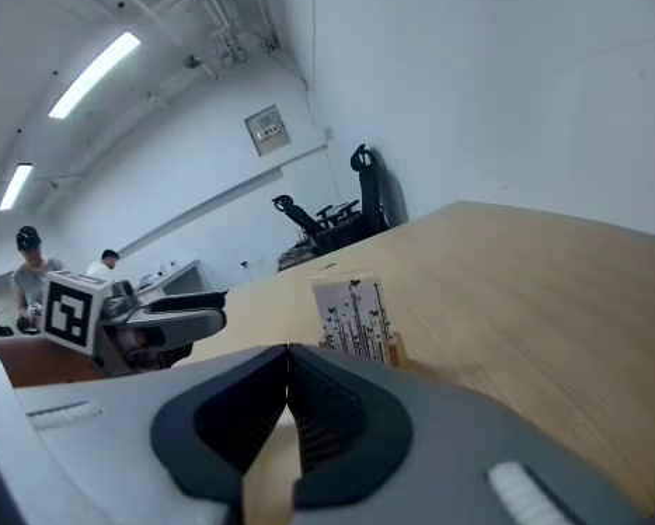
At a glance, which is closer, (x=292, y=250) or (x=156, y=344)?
(x=156, y=344)

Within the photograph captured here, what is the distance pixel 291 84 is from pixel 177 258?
3.053 metres

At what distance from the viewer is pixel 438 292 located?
1.157 feet

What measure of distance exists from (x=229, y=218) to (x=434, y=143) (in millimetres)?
2675

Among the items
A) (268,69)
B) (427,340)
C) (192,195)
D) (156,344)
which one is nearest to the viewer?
(156,344)

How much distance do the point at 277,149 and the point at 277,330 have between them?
2.567 meters

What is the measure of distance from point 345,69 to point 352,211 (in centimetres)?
138.2

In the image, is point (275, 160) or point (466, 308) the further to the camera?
point (275, 160)

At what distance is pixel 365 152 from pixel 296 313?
1310 millimetres

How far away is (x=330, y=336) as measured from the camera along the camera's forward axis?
10.58 inches

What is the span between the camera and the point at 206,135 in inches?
87.68

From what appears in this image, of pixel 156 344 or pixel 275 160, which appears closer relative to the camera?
pixel 156 344

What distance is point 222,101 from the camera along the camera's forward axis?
6.854 feet

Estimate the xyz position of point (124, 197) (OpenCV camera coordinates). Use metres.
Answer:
(-3.199, -0.995, 2.346)

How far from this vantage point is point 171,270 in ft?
9.573

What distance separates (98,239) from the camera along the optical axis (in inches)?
99.76

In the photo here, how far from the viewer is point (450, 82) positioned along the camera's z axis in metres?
0.480

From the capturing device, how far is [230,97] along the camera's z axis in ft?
6.840

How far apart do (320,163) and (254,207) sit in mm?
1055

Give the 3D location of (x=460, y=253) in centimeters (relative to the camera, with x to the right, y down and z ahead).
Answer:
(28.8, -1.5, 43.3)

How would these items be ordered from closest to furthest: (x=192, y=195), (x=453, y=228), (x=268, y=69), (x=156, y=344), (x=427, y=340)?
(x=156, y=344) → (x=427, y=340) → (x=453, y=228) → (x=268, y=69) → (x=192, y=195)

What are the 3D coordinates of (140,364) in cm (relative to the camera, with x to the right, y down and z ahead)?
(-18.2, 10.9, 15.6)

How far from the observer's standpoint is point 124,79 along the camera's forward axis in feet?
4.075
